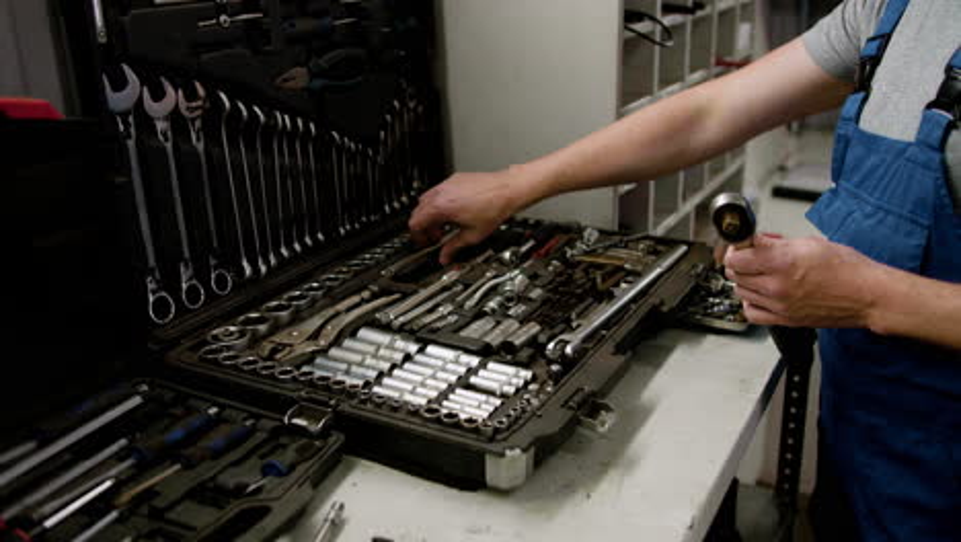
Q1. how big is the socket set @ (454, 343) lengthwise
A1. 0.461 metres

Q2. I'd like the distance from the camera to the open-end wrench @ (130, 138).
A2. 1.069 metres

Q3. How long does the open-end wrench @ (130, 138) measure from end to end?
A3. 0.224 metres

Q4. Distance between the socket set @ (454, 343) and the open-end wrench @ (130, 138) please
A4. 0.329 metres

